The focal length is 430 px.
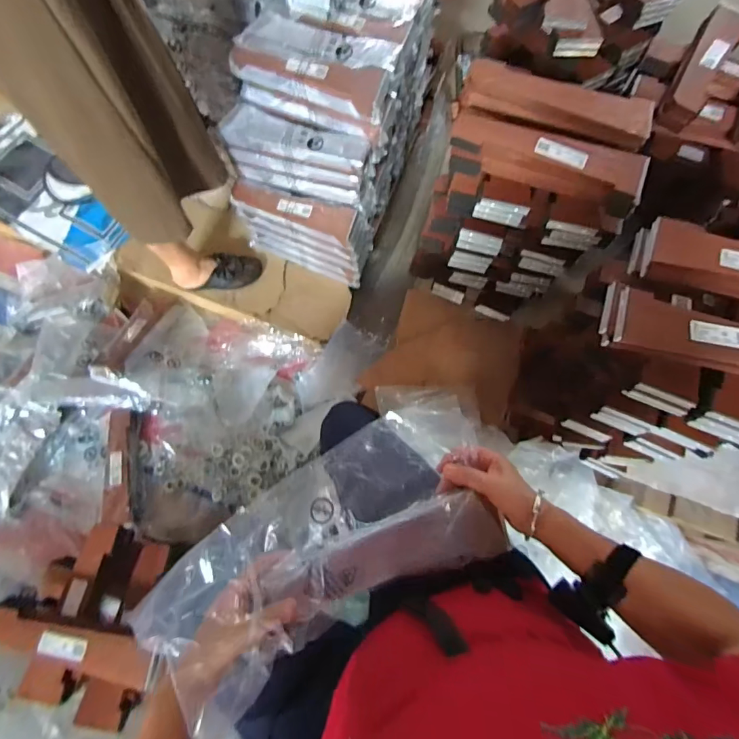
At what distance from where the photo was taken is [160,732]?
1.218 feet

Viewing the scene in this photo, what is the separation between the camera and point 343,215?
95.8 centimetres

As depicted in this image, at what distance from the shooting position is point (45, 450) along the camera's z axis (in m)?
1.039

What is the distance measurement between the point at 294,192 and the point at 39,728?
112.9 cm

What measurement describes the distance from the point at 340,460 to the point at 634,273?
51.7 centimetres

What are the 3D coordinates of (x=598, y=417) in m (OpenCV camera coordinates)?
(0.372, 0.078, 0.697)

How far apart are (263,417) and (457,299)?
0.568 metres

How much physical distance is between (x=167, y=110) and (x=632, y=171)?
75.2cm

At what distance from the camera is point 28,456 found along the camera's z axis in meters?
1.015

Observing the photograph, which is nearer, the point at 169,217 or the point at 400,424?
the point at 400,424

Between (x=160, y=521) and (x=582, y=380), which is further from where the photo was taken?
(x=160, y=521)

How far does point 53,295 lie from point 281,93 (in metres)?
0.839

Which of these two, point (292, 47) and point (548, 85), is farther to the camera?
point (292, 47)

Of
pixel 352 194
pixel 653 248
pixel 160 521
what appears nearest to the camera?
pixel 653 248

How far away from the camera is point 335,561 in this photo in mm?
466

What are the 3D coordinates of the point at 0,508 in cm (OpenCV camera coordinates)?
(-84.6, 31.8, 98.6)

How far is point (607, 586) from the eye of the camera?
1.423 feet

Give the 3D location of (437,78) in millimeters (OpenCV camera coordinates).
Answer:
(195, -833, 1232)

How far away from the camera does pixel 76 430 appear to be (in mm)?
1080

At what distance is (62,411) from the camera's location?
3.394ft

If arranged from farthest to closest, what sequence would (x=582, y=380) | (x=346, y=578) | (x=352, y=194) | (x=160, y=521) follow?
(x=160, y=521), (x=352, y=194), (x=582, y=380), (x=346, y=578)

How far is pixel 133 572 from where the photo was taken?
0.774 m

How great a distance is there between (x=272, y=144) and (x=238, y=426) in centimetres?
65.2
